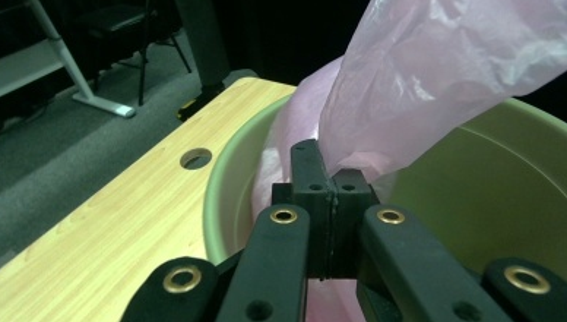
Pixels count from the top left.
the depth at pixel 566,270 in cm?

17.1

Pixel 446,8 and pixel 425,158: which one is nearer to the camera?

pixel 446,8

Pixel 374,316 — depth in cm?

7.0

